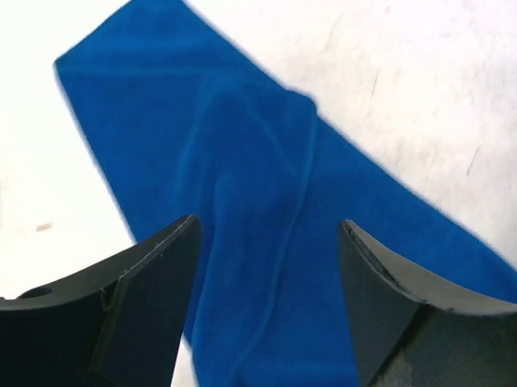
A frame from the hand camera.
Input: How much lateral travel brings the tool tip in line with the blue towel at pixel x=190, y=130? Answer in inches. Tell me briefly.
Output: Should be 2.5 inches left.
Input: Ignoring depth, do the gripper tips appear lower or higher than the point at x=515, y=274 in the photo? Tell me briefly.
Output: The gripper tips are higher in the photo.
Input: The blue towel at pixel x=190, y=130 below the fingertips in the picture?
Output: No.
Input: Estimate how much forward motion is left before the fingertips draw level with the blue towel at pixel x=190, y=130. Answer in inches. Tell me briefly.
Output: 4.8 inches along the approach axis.
